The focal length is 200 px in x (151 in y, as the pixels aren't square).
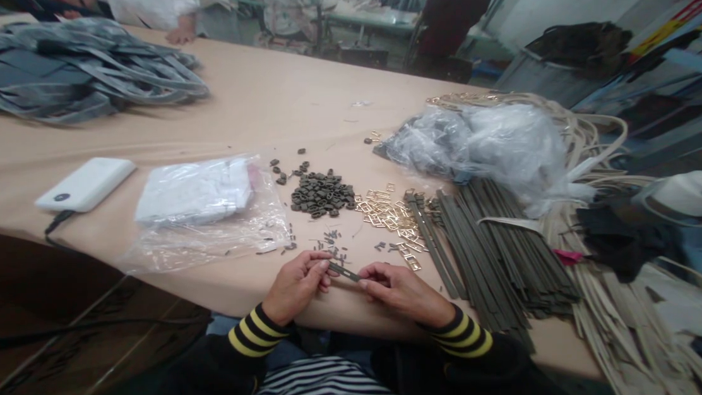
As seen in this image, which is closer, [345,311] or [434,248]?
[345,311]

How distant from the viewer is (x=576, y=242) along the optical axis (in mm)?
358

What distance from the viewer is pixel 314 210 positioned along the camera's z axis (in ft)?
1.22

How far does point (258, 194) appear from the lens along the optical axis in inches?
15.03

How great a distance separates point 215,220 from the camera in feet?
1.08

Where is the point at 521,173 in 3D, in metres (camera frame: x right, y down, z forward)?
(0.352, -0.064, 0.446)

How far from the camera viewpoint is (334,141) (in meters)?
0.55

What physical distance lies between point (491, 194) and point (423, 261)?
24.9 centimetres

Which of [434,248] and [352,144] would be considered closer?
[434,248]

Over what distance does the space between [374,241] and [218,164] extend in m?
0.35

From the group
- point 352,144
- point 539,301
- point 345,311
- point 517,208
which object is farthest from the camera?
point 352,144

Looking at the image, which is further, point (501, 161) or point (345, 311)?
point (501, 161)

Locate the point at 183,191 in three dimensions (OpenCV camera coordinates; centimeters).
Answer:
(-28.1, -1.3, 31.8)

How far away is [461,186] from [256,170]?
441mm

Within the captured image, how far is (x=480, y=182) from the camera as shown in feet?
1.55

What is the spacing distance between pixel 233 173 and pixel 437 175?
44.3 cm

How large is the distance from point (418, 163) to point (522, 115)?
0.655 ft

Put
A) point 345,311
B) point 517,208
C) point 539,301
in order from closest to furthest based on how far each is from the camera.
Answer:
point 345,311 → point 539,301 → point 517,208

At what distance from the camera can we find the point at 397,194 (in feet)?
1.46

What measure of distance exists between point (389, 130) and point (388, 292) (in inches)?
22.88

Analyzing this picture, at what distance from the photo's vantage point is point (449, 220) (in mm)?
411

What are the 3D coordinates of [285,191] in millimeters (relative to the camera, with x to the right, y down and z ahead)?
(-134, -15, 398)

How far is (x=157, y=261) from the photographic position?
262 mm
